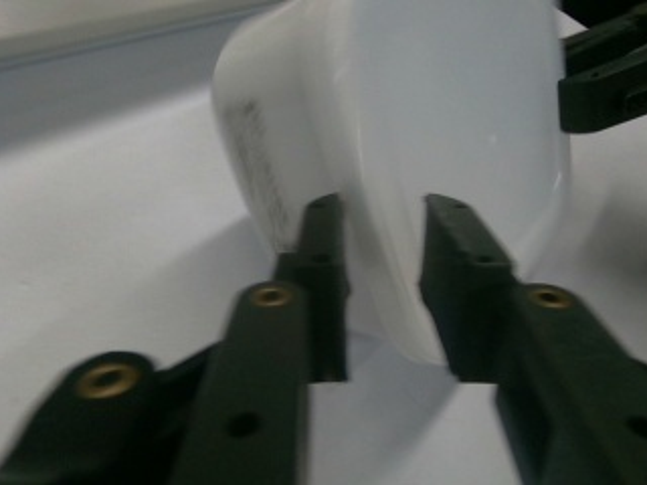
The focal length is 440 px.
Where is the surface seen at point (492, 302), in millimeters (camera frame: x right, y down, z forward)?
(30, 11, 76)

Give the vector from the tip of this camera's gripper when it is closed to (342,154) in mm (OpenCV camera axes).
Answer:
(-13, -24, -1)

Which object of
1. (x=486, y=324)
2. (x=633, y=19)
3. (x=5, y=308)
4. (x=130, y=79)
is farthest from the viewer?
(x=130, y=79)

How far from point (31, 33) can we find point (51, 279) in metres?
0.113

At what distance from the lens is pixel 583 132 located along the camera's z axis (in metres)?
0.158

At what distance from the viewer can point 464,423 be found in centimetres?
16.4

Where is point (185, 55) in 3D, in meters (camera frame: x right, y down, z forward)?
(-0.073, -0.099, 0.239)

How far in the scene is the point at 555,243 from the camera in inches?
9.39

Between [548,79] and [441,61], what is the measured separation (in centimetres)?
6.3

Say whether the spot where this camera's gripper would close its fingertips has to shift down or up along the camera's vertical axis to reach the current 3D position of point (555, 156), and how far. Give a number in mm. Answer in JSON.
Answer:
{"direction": "up", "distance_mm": 37}

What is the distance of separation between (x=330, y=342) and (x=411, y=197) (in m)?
0.053

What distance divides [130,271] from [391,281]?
0.101m

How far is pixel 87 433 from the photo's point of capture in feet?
0.184

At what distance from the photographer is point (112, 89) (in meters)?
0.212

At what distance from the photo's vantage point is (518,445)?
0.066m

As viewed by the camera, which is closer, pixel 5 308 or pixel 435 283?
pixel 435 283

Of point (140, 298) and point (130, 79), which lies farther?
point (130, 79)

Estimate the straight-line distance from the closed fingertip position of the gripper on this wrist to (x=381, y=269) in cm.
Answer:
0.7

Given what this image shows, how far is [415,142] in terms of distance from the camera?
0.121 m

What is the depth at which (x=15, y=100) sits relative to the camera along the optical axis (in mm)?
193

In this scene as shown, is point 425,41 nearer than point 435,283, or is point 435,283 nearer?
point 435,283

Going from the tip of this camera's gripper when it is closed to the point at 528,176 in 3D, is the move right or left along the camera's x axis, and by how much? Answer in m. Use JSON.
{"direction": "right", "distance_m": 0.062}

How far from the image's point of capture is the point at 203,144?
0.683 ft

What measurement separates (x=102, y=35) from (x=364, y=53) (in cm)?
17.0

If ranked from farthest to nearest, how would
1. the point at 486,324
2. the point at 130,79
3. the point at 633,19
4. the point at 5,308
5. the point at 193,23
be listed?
the point at 193,23 > the point at 130,79 > the point at 633,19 > the point at 5,308 > the point at 486,324

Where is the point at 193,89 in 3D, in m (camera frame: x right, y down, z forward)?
(-0.065, -0.077, 0.226)
